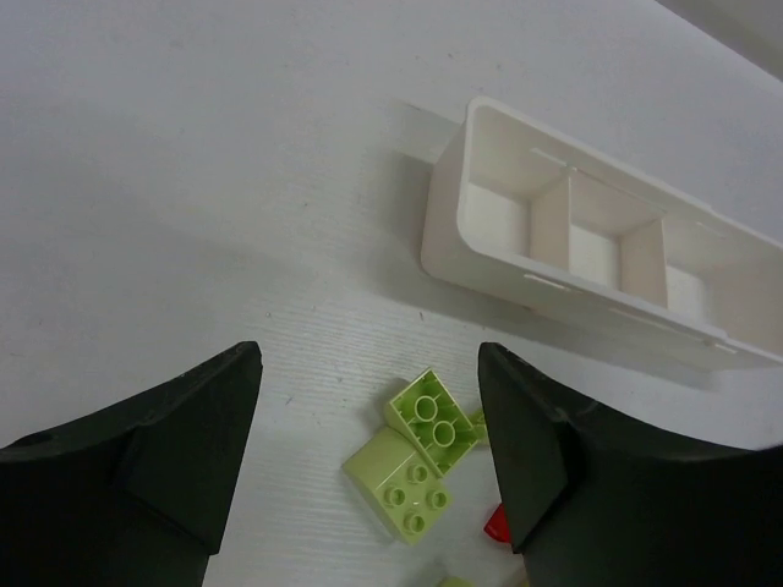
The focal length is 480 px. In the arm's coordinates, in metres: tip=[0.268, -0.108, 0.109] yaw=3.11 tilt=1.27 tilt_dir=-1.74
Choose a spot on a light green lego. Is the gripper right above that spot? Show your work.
Light green lego: pixel (395, 482)
Spot straight below the gripper: (298, 399)
Offset right in the image ≈ 0.046 m
Offset up in the image ≈ -0.040 m
Image right, in the arm's axes = (cos(yaw), sin(yaw)) = (cos(3.11), sin(3.11)) = (-1.000, 0.032)
Image up, in the arm's axes = (-sin(yaw), cos(yaw)) = (-0.032, -1.000)
Move = offset right * image right + offset up * image up = 0.046 * (-1.000, 0.032) + (-0.040) * (-0.032, -1.000) = (-0.045, 0.041) m
New position = tip + move = (0.268, -0.108) + (-0.045, 0.041) = (0.223, -0.067) m
Length of the move = sqrt((-0.045)^2 + 0.041^2) = 0.061 m
Lined up (within 0.02 m)? 0.061 >= 0.02, so no
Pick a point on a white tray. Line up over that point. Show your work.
White tray: pixel (542, 223)
Spot straight below the gripper: (298, 399)
Offset right in the image ≈ 0.152 m
Offset up in the image ≈ 0.123 m
Image right, in the arm's axes = (cos(yaw), sin(yaw)) = (cos(3.11), sin(3.11)) = (-1.000, 0.032)
Image up, in the arm's axes = (-sin(yaw), cos(yaw)) = (-0.032, -1.000)
Move = offset right * image right + offset up * image up = 0.152 * (-1.000, 0.032) + 0.123 * (-0.032, -1.000) = (-0.156, -0.118) m
New position = tip + move = (0.268, -0.108) + (-0.156, -0.118) = (0.112, -0.226) m
Length of the move = sqrt((-0.156)^2 + (-0.118)^2) = 0.196 m
Lined up already (within 0.02 m)? 0.196 >= 0.02, so no
